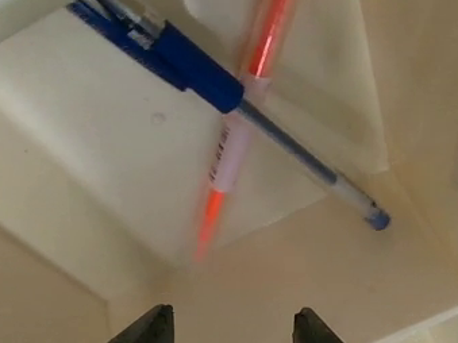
| remaining stroke from the fingertips to the blue pen at (151, 41) (cm) | 5.4 |
| the blue pen at (151, 41) lateral position vs fingertips (cm; use signs: + is right) | -2.2 |
